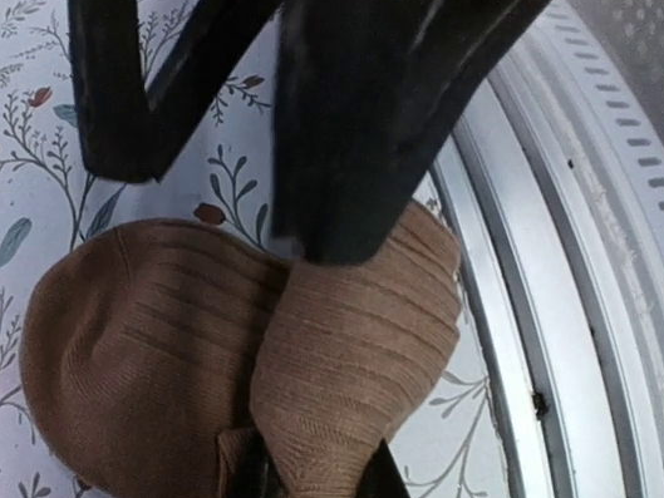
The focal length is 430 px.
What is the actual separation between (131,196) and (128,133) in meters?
0.073

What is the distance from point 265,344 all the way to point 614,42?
9.73 inches

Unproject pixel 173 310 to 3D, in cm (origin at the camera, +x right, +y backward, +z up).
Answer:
(-4.0, -10.4, -1.6)

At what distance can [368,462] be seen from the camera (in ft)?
0.242

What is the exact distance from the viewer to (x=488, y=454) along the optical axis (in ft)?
0.364

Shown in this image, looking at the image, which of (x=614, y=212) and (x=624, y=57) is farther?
(x=624, y=57)

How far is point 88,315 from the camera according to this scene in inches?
4.11

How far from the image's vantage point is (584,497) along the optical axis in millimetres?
105

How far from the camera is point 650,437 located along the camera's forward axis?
11.2 centimetres

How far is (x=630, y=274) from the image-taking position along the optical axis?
13.5 centimetres

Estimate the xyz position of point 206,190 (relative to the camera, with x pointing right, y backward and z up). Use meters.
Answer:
(-0.042, -0.139, 0.020)

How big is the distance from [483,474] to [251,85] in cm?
15.9

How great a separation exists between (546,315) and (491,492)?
0.194 ft

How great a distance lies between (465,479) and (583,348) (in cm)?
5.9

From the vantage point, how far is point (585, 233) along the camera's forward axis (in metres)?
0.141

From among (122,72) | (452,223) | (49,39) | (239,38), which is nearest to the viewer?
(122,72)

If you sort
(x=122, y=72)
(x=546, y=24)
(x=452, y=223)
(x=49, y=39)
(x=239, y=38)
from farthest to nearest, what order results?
(x=546, y=24) > (x=49, y=39) > (x=452, y=223) > (x=239, y=38) > (x=122, y=72)

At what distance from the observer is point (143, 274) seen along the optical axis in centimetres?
10.8

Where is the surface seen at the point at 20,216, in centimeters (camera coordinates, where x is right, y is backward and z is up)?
(-11.6, -13.0, 1.1)

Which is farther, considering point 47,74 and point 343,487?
point 47,74

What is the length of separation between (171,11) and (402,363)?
19.0cm

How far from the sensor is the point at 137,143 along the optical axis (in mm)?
73

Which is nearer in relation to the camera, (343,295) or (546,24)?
(343,295)
